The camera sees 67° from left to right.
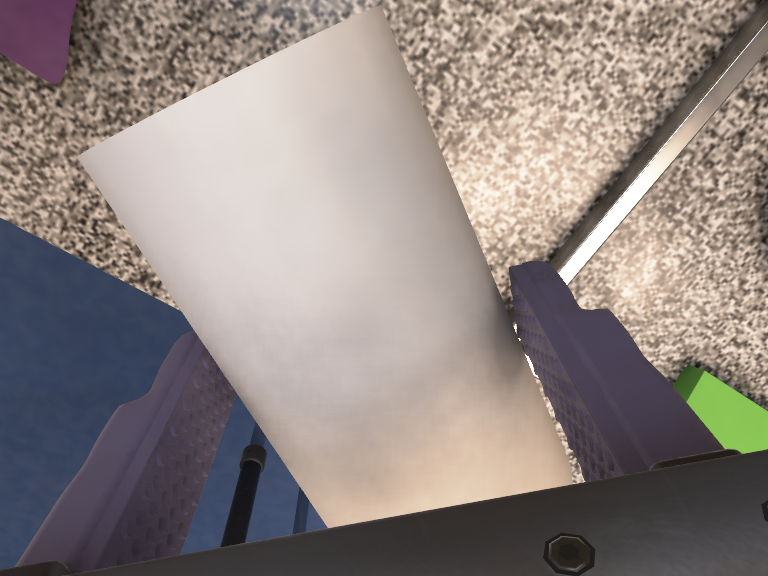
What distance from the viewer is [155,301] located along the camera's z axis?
1.42m

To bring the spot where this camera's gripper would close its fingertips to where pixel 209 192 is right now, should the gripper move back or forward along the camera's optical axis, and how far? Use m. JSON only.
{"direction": "back", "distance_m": 0.056}

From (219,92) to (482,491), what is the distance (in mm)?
97

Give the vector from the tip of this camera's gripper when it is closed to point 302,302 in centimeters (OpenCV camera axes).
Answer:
(-1.0, -0.8, -4.7)

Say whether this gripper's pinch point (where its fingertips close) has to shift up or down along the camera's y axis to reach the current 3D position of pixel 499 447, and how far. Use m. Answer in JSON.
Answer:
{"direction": "down", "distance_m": 0.025}

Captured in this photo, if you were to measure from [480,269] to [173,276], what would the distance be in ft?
0.21

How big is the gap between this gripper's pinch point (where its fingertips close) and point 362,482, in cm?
4.2

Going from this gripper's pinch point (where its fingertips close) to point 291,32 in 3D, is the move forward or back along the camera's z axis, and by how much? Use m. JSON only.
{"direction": "forward", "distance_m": 0.190}

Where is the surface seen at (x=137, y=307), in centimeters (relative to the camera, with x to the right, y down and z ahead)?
(-60.5, 4.8, 142.5)

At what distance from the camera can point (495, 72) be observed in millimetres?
353

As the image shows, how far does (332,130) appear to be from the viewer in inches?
3.89

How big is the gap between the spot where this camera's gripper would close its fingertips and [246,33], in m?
0.26

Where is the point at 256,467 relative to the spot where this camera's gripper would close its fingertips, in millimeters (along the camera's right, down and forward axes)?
(-237, 328, 945)

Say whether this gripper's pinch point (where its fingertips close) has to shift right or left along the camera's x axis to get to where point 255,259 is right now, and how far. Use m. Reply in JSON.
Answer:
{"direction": "left", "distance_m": 0.018}

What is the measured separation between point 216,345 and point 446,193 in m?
0.06

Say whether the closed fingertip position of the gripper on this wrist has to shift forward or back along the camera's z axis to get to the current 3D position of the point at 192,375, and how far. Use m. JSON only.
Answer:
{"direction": "back", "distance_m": 0.021}

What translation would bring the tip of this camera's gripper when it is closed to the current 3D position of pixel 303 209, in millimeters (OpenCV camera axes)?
(-9, -24, -53)

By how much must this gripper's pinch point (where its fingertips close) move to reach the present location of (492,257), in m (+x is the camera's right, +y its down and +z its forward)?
(0.080, -0.032, 0.252)

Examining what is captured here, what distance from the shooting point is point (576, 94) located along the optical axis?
0.36 meters

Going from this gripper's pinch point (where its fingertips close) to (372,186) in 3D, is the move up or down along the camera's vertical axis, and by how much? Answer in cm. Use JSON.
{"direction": "up", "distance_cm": 2.9}
